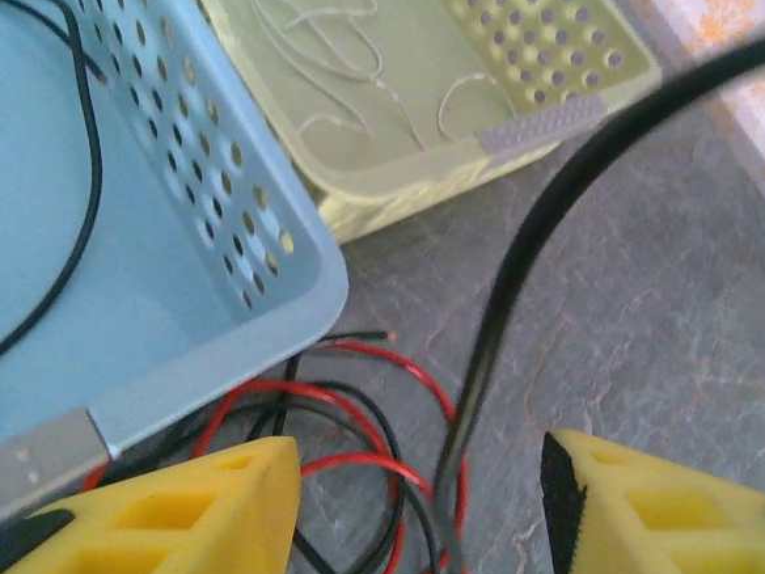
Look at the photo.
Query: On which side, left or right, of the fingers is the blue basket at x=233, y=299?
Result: left
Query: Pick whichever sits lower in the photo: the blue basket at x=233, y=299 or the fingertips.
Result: the fingertips
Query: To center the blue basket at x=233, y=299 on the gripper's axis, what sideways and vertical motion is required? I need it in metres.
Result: left 0.068 metres / down 0.020 metres
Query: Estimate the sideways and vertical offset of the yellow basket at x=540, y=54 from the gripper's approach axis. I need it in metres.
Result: right 0.069 metres / up 0.054 metres
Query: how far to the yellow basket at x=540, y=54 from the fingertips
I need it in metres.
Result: 0.269 metres
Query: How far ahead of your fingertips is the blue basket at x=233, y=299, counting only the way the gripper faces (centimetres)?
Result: 9.5 centimetres
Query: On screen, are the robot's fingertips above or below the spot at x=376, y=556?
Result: above
